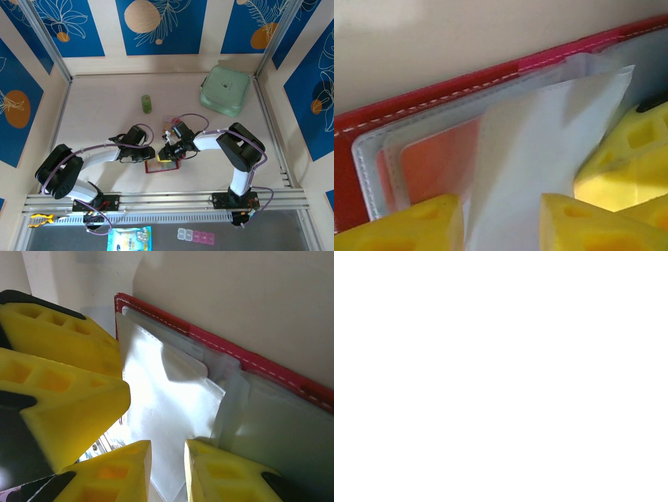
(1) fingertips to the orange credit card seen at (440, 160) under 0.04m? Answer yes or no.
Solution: Yes.
